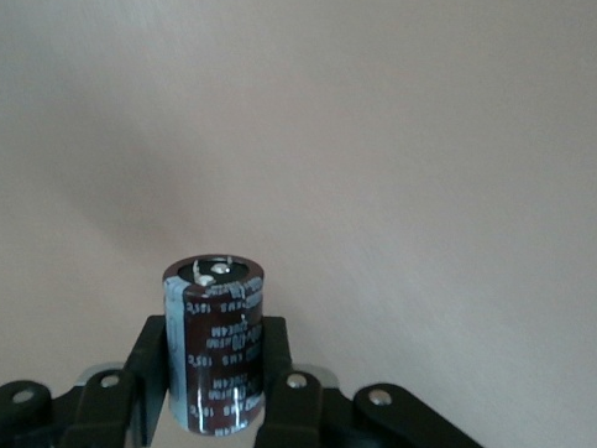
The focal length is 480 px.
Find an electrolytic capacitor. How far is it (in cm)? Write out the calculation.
Position in the image: (213, 336)
Edges: (213, 254), (213, 435)
Apparent size = 435 - 254 = 181 px
Physical size ≈ 5.2 cm
Depth = focal length · physical size / apparent size = 480 · 5.2 / 181 = 13.8 cm
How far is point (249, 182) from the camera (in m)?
0.240
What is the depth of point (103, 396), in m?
0.111
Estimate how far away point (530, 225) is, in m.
0.248
